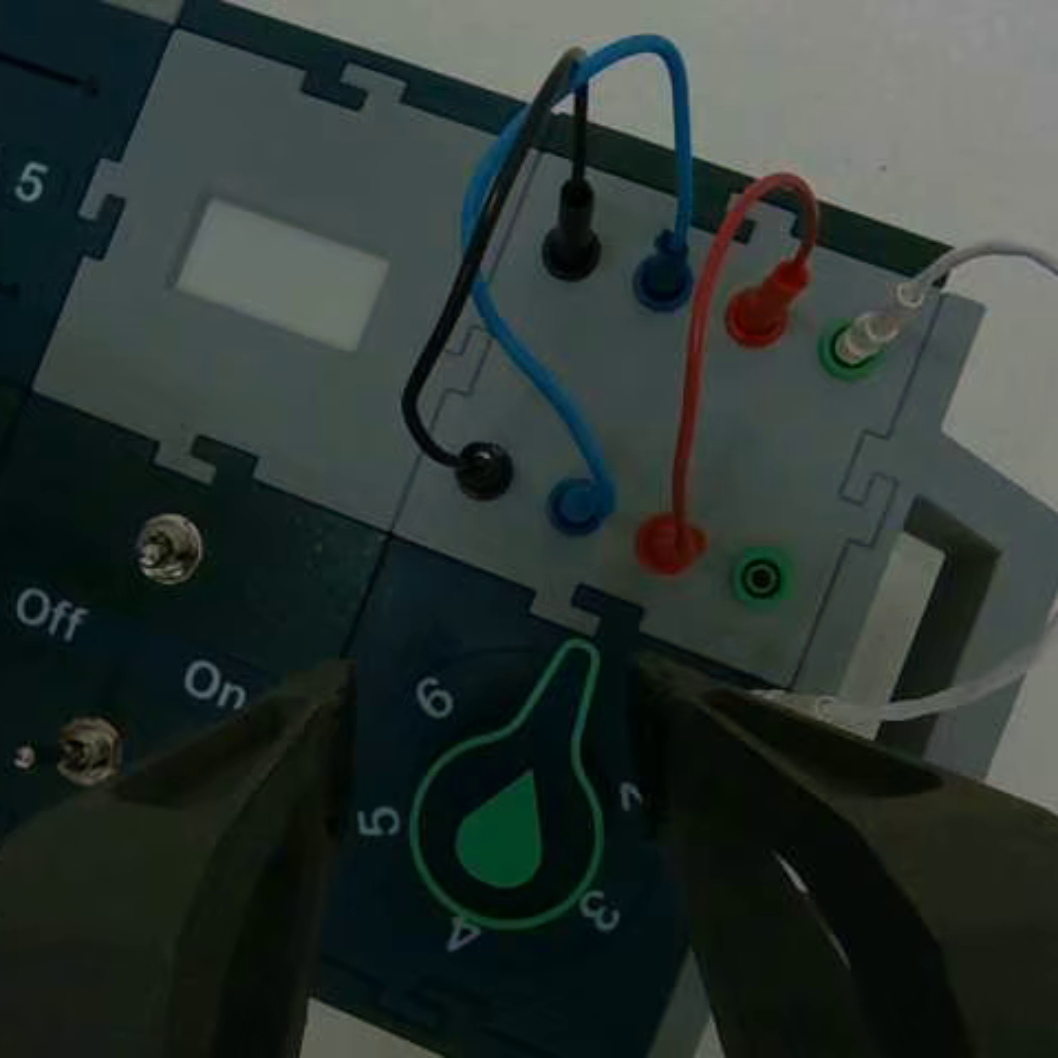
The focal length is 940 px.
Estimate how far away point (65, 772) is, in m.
0.228
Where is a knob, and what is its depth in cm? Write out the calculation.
Location: (514, 816)
Endpoints: (416, 788), (590, 783)
Size in pixels = √((590 − 416)² + (788 − 783)²) = 174 px
Physical size ≈ 3.7 cm
Distance from the camera = focal length × physical size / size in pixels = 940 × 3.7 / 174 = 20.0 cm
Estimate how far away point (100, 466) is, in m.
0.232
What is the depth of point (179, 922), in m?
0.070
